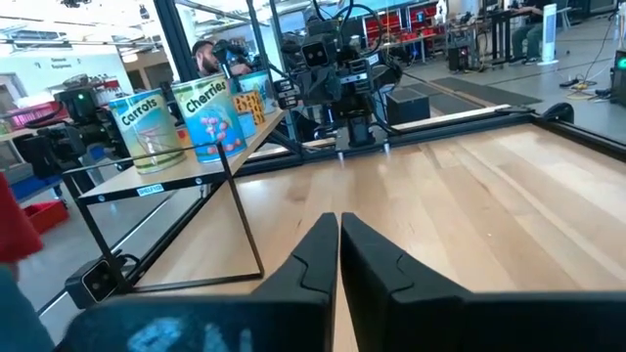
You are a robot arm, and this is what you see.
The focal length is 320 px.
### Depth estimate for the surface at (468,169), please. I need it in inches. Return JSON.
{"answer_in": 21.5}

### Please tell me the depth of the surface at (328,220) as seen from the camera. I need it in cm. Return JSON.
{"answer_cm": 9.6}

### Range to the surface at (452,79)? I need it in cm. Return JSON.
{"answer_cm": 529.5}

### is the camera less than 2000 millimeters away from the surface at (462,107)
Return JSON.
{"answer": false}

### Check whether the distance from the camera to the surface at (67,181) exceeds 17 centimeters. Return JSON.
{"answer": true}

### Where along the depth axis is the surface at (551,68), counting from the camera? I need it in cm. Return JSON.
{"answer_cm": 467.4}

